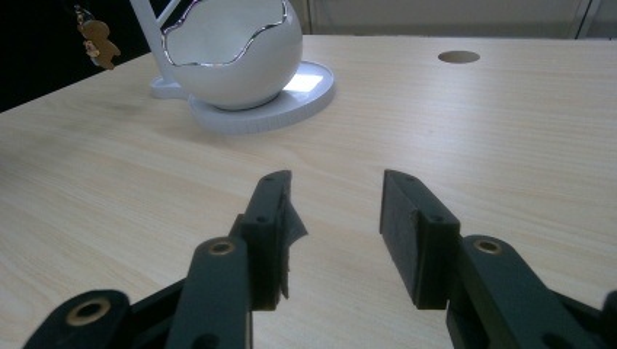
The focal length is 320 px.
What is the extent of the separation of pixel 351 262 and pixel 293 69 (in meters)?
0.20

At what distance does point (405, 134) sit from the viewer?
27.5 centimetres

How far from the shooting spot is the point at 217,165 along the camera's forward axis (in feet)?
0.90

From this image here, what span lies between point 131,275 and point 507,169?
0.26 meters

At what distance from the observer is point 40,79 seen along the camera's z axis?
27.37 inches

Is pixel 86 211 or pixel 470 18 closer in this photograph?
pixel 86 211

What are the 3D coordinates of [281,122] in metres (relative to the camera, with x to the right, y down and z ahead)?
(-0.026, -0.050, 0.309)

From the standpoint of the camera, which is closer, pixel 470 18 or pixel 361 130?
pixel 361 130

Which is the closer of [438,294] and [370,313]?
[438,294]

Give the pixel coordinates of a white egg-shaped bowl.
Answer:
(232, 55)

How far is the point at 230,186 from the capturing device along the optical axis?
0.25 m

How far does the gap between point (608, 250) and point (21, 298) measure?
12.97 inches

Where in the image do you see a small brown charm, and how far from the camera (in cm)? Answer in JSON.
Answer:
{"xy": [98, 42], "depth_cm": 37.3}

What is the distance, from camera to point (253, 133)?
1.015ft

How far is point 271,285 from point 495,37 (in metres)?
1.71

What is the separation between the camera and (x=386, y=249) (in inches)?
7.19

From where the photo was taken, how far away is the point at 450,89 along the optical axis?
33.2cm

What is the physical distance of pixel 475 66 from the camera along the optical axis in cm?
37.5

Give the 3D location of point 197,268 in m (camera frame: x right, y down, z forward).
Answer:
(-0.022, 0.019, 0.062)
